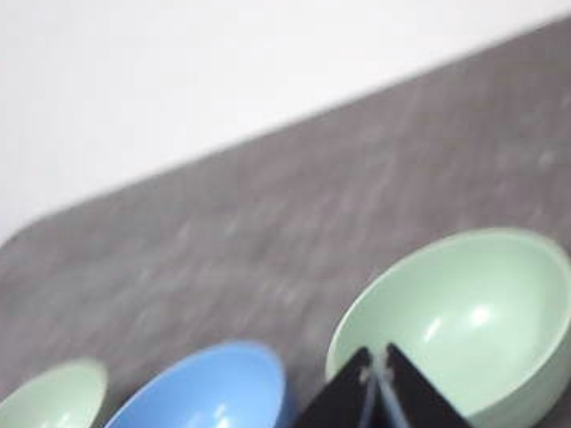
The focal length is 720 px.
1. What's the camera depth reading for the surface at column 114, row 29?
around 888 mm
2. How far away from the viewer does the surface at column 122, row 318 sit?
around 703 mm
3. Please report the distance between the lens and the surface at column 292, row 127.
around 884 mm
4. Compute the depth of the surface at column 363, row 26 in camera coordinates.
around 787 mm
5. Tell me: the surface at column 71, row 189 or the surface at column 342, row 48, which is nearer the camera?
the surface at column 342, row 48
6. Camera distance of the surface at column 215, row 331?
around 589 mm
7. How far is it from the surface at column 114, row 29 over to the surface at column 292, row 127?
around 235 mm
